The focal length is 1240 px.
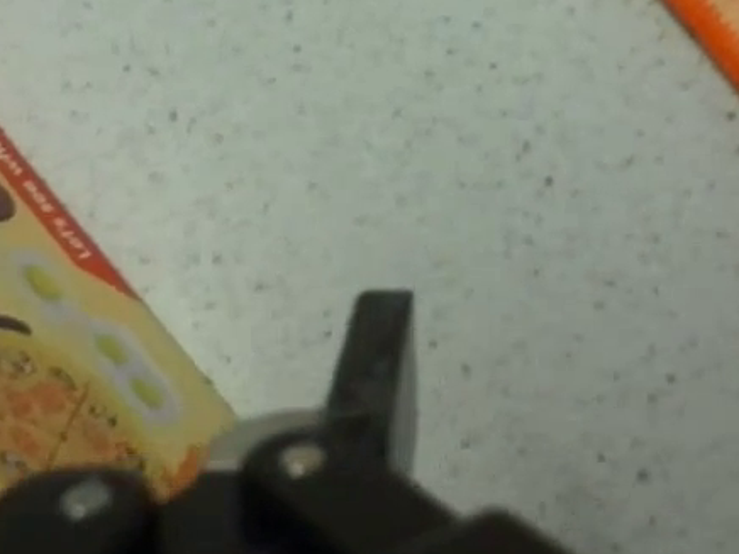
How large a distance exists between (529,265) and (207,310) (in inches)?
3.15

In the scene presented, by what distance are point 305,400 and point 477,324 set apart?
47 millimetres

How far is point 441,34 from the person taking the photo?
0.250 meters

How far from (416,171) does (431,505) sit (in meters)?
0.156

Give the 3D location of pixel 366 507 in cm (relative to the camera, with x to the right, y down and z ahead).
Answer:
(0.0, 2.0, 11.1)

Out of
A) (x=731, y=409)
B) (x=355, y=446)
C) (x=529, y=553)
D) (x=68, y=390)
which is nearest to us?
(x=529, y=553)

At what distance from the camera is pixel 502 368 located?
0.850 ft

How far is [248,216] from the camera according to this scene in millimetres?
280

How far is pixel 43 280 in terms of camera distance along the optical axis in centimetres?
27.9

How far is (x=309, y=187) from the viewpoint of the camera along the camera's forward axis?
10.68 inches

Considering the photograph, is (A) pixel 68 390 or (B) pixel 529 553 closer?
(B) pixel 529 553

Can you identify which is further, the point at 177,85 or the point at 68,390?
the point at 177,85

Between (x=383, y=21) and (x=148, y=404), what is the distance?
9.5 centimetres

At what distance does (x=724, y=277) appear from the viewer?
0.765ft

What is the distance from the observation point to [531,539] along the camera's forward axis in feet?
0.322

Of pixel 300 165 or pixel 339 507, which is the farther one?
pixel 300 165

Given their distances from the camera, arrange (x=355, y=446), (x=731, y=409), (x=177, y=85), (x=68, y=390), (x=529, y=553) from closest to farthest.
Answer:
(x=529, y=553)
(x=355, y=446)
(x=731, y=409)
(x=68, y=390)
(x=177, y=85)

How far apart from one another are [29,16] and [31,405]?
0.321 ft

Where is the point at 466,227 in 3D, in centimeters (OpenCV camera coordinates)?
(2.0, -1.0, 25.6)

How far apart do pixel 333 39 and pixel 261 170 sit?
0.034 m

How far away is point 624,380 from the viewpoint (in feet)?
0.811

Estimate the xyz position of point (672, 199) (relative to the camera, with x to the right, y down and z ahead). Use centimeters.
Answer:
(5.8, -1.5, 23.5)

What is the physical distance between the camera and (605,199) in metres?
0.241
